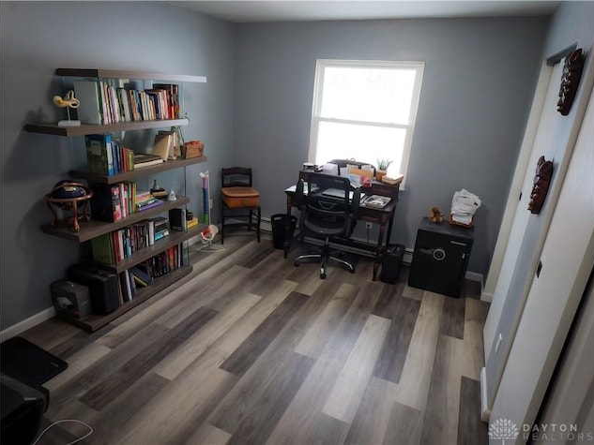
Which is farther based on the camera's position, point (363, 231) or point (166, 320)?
point (363, 231)

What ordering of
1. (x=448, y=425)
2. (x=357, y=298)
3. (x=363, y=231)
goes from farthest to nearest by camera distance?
(x=363, y=231) > (x=357, y=298) > (x=448, y=425)

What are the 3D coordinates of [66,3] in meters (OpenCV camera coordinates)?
(-1.47, -1.40, 2.32)

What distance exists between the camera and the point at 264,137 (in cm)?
426

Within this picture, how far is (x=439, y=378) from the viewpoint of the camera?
230cm

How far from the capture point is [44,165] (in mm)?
2381

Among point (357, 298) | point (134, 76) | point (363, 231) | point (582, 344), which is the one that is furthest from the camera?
point (363, 231)

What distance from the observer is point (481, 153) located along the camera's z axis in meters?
3.36

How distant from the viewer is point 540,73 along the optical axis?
273cm

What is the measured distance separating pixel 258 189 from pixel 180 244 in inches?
55.5

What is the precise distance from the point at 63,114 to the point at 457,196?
10.7 feet

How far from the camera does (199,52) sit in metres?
3.62

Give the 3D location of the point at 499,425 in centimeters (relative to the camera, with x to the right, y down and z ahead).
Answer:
(94, 95, 170)

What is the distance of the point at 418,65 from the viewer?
3.41 m

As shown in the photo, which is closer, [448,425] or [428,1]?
[448,425]

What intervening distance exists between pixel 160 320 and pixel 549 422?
2.37 m

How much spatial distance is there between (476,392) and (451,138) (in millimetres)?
2241

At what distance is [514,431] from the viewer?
1420 millimetres

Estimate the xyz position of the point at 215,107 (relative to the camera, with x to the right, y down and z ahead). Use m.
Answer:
(-0.89, -1.26, 4.00)

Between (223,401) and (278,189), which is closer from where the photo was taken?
(223,401)

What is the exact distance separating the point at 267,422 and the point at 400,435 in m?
0.69

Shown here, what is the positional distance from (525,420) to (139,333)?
2.28m

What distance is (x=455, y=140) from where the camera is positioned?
135 inches
